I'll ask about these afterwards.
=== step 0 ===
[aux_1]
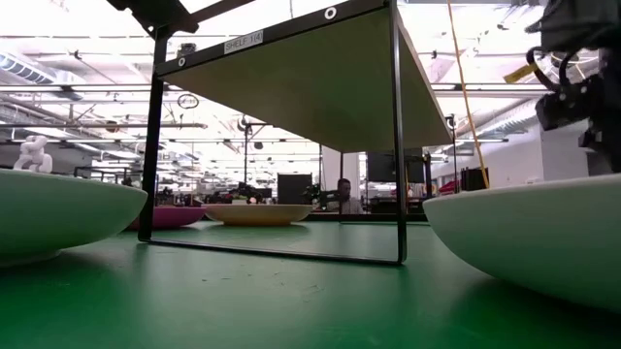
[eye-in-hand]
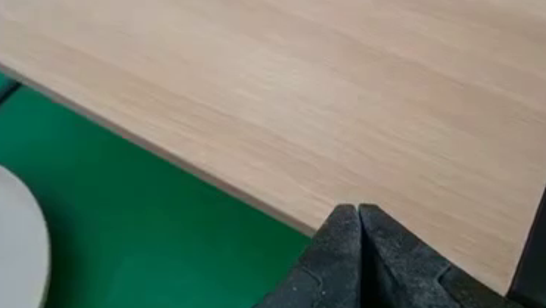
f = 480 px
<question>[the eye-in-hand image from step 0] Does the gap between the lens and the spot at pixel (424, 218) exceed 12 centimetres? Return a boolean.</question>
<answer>True</answer>
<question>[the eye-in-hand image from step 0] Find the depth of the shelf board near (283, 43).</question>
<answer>Around 22.4 centimetres.</answer>
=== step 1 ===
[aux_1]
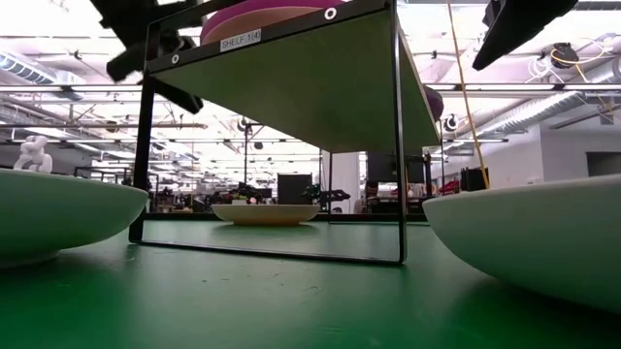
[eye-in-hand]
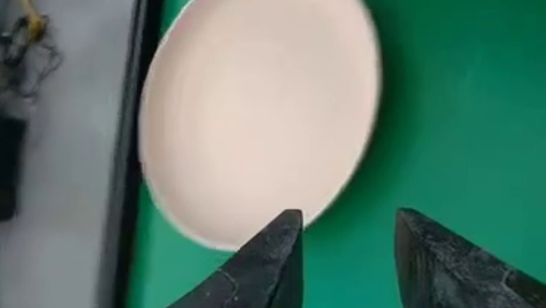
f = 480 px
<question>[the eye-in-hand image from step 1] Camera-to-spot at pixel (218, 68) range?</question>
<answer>Around 36.7 centimetres.</answer>
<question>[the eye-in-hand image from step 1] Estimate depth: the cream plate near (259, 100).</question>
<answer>Around 33.9 centimetres.</answer>
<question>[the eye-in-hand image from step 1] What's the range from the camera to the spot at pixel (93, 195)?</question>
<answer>Around 194.0 centimetres.</answer>
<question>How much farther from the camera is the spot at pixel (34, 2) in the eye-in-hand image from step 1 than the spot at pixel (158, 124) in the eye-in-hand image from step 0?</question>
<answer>227.8 centimetres.</answer>
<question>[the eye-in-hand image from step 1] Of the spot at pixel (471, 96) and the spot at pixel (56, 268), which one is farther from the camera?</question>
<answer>The spot at pixel (56, 268).</answer>
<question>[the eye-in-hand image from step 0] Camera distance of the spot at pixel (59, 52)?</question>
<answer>Around 23.3 centimetres.</answer>
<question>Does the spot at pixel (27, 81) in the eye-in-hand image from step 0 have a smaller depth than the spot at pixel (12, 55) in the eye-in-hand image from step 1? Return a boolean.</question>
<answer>True</answer>
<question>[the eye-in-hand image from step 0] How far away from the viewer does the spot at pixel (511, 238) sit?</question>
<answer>Around 16.6 centimetres.</answer>
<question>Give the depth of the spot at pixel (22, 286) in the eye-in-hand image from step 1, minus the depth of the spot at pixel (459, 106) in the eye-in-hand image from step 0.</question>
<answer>195.9 centimetres.</answer>
